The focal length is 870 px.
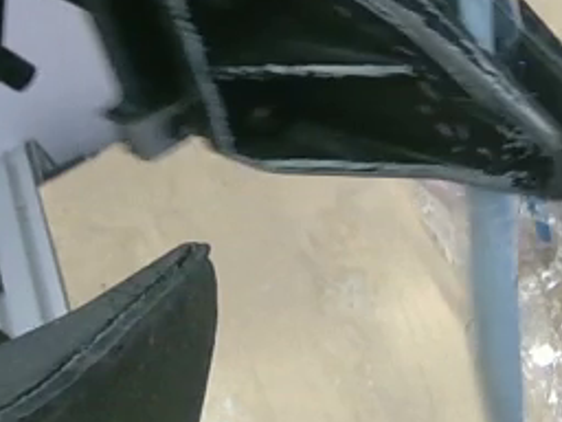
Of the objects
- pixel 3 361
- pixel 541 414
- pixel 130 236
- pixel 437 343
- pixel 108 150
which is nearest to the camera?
pixel 3 361

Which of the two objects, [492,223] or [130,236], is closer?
[492,223]

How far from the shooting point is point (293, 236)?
599 millimetres

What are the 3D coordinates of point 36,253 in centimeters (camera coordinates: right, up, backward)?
(-17.8, -3.0, -67.4)

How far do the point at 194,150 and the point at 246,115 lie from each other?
0.495 metres

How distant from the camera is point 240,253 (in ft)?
1.990

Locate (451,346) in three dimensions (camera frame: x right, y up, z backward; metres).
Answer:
(0.101, -0.080, -0.509)

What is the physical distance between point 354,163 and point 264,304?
0.402m

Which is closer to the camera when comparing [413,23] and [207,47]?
[413,23]

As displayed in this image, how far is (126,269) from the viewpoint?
0.636 meters

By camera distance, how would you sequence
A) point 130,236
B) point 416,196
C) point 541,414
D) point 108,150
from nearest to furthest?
1. point 541,414
2. point 416,196
3. point 130,236
4. point 108,150

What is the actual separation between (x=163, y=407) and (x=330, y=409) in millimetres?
405

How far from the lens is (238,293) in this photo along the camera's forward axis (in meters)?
0.589

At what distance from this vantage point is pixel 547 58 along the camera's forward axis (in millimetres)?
158

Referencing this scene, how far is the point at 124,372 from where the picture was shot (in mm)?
108

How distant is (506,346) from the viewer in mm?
198

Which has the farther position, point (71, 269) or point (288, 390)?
point (71, 269)

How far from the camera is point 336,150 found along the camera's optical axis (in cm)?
18.2

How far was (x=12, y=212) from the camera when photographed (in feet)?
2.324

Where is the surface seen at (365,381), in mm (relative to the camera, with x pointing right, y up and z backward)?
(51, -100, -517)

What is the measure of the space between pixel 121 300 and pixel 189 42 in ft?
0.261

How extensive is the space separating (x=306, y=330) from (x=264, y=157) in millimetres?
373
